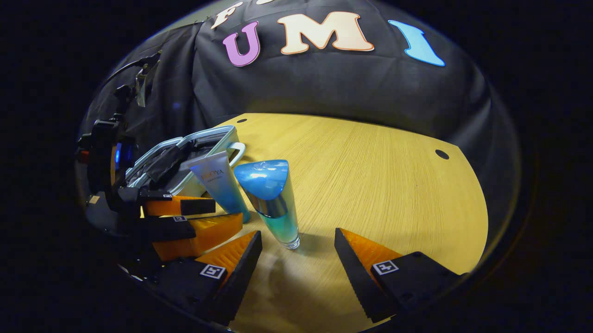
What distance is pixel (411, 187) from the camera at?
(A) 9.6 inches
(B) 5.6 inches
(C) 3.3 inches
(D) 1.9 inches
A

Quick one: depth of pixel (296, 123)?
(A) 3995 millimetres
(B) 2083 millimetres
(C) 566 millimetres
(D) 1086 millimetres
C

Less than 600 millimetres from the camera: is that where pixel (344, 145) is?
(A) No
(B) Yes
B

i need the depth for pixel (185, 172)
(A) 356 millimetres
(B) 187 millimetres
A

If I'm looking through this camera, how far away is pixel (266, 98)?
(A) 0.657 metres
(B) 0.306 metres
A

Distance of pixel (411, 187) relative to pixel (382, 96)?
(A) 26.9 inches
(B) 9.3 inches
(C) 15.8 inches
C

